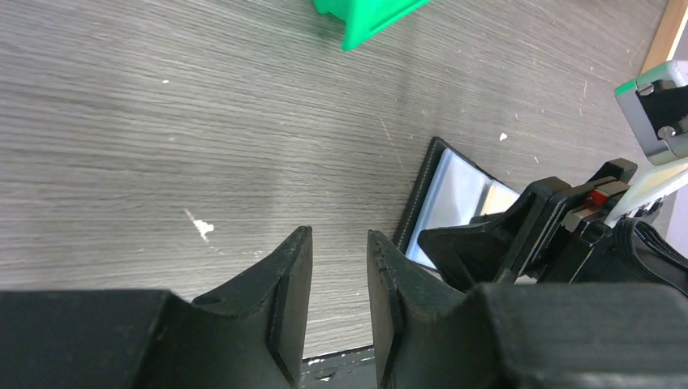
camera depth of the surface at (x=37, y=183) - 16.4 cm
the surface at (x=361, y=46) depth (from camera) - 24.1 cm
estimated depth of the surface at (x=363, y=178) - 26.0 cm
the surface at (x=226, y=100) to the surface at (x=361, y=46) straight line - 10.1 cm
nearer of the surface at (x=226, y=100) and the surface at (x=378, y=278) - The surface at (x=378, y=278)
